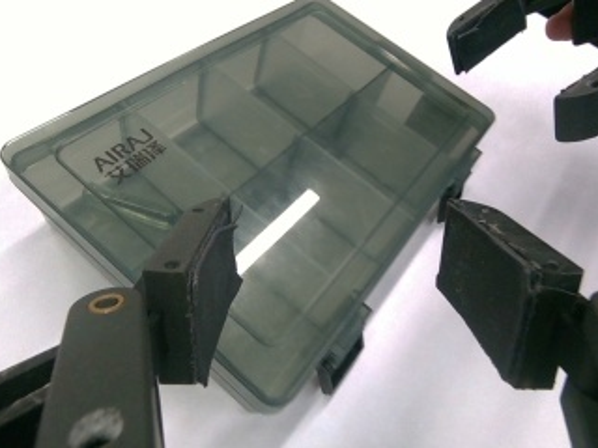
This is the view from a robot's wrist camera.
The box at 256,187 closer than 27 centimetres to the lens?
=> Yes.
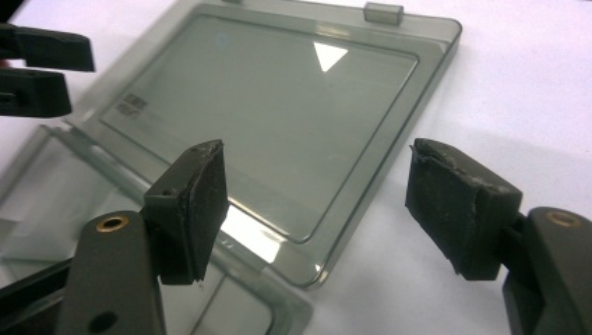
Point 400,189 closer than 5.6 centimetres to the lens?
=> No.
